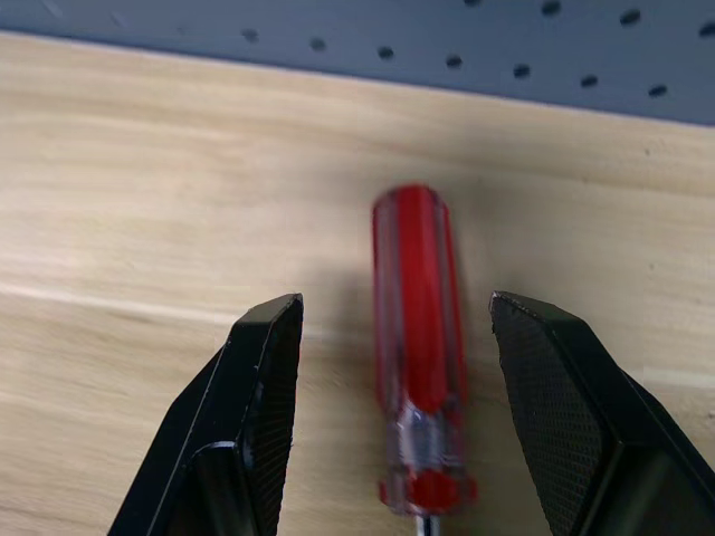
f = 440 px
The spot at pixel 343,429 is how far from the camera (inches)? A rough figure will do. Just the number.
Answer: 5
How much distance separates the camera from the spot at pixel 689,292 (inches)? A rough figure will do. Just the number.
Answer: 5
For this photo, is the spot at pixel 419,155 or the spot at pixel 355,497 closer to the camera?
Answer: spot at pixel 355,497
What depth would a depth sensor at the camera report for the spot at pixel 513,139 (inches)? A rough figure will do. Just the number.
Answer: 6
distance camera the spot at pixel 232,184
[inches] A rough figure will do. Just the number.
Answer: 6
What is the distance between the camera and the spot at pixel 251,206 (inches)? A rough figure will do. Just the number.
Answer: 6
